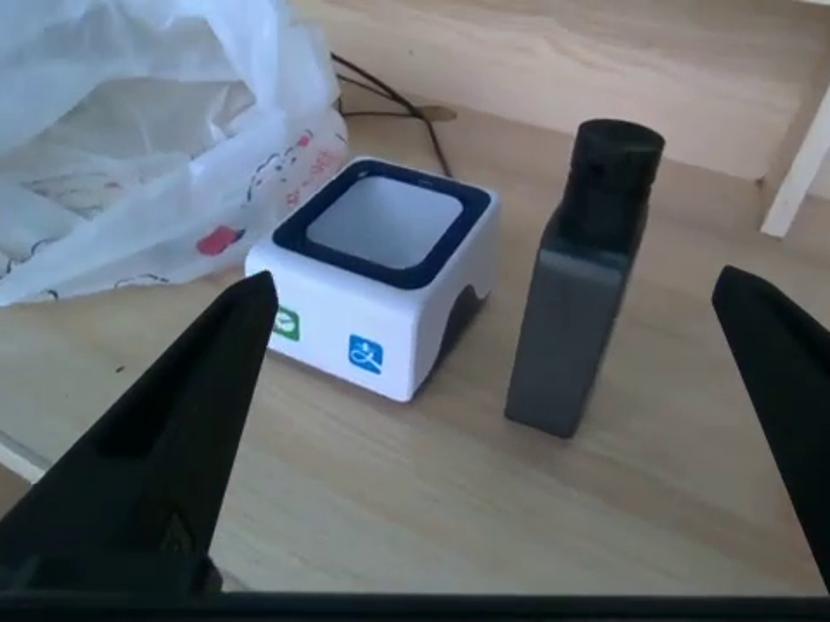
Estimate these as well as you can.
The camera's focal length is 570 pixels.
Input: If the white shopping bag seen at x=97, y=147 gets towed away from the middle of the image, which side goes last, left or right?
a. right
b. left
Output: a
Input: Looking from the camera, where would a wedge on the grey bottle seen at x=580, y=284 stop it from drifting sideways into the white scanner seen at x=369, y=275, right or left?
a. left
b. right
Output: a
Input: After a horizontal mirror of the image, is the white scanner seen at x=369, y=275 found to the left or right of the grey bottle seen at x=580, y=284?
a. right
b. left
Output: a
